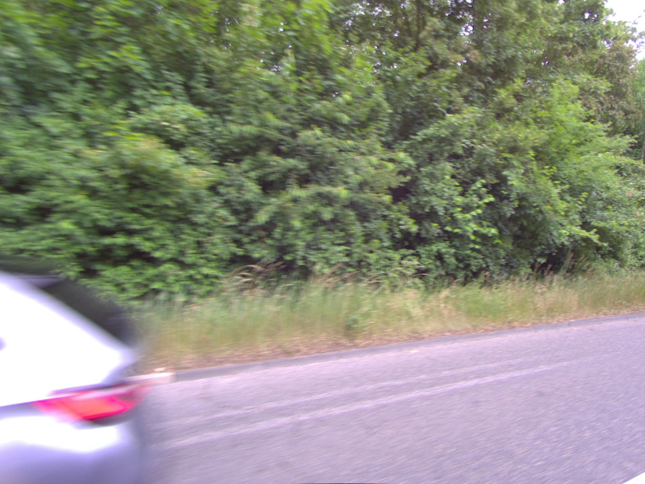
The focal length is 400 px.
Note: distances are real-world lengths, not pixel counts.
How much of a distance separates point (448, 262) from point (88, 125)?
6.71m

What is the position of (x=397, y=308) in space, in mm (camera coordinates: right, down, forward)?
(1264, 1078, 6593)

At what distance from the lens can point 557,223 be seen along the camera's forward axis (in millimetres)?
8079

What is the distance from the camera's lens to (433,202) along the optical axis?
733 cm

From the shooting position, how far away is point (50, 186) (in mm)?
5000

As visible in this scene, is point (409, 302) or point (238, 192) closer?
point (238, 192)

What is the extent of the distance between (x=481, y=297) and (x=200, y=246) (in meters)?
4.90

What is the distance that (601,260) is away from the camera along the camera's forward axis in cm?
1052

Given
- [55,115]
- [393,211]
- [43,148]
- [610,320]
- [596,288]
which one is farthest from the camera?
[596,288]

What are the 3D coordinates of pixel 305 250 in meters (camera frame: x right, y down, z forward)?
(-0.26, 0.13, 6.10)

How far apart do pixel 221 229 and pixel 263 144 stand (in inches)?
55.1

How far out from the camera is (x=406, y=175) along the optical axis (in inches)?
289

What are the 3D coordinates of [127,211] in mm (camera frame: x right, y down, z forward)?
(-2579, -391, 5429)

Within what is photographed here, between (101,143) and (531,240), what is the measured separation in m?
8.84

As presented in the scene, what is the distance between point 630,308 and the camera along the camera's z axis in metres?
8.67

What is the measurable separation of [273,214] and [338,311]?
1738 millimetres

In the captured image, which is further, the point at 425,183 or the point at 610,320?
the point at 610,320

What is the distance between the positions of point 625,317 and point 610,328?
1.58 metres

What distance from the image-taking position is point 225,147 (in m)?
6.56

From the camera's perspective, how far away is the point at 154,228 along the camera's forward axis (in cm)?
530

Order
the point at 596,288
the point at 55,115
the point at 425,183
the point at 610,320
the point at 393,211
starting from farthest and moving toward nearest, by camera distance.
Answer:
1. the point at 596,288
2. the point at 610,320
3. the point at 425,183
4. the point at 393,211
5. the point at 55,115

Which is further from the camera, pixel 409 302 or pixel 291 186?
pixel 409 302

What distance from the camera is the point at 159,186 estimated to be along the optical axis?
532cm
